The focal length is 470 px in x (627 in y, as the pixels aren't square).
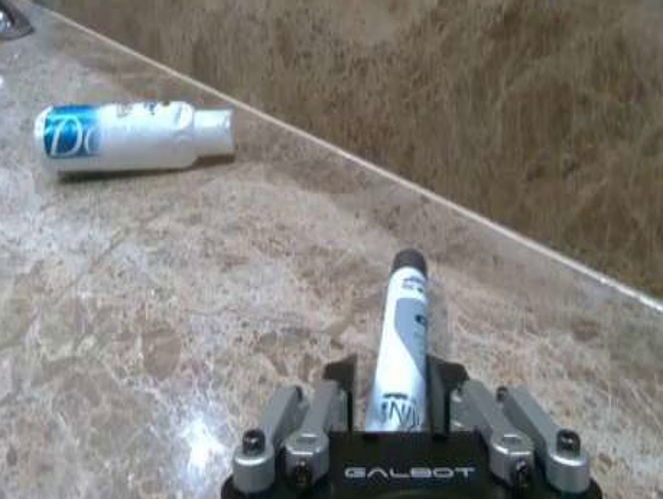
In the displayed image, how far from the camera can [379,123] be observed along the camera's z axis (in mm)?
331

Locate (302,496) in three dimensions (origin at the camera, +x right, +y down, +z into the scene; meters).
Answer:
(-0.007, 0.046, 0.120)

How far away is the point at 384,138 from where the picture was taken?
333 millimetres

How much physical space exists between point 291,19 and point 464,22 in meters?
0.15

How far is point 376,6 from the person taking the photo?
0.30m

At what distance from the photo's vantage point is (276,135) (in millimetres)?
399

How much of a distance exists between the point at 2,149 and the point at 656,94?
0.48 m

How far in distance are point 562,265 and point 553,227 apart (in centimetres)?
1.7

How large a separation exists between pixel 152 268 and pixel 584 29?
263 millimetres

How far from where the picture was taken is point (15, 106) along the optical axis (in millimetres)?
479

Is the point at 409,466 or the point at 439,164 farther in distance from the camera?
the point at 439,164

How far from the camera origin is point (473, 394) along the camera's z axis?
15.7cm

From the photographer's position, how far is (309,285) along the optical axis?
0.905 feet

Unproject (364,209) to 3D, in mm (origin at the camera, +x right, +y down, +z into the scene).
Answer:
(23, -21, 321)

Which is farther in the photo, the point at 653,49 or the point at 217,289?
the point at 217,289

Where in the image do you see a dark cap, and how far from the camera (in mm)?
(409, 261), 255 mm

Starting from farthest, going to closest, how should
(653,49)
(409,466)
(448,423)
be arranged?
1. (653,49)
2. (448,423)
3. (409,466)

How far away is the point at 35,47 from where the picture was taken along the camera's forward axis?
1.951ft
